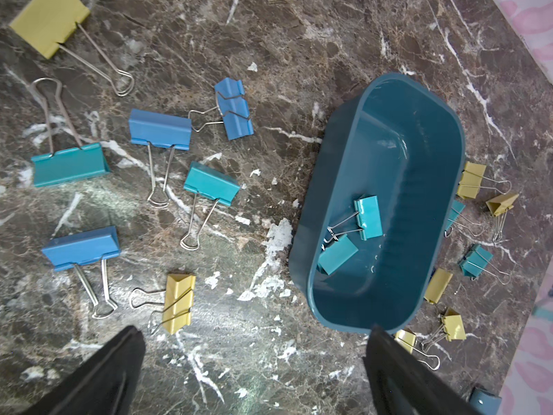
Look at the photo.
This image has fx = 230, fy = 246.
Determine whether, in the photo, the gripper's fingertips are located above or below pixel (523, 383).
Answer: The gripper's fingertips appear above pixel (523, 383) in the photo.
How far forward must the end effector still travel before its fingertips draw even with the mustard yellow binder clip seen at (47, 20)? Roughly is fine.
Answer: 154 millimetres from the fingertips.
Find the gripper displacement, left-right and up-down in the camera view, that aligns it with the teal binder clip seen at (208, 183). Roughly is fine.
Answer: Slide 43 millimetres to the left and 4 millimetres up.
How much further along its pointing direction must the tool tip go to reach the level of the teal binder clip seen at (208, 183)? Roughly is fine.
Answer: Roughly 152 millimetres.
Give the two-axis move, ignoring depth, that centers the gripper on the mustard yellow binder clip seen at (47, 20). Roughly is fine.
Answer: Approximately 155 millimetres to the left and 127 millimetres up.
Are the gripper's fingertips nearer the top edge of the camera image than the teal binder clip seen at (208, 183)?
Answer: No.
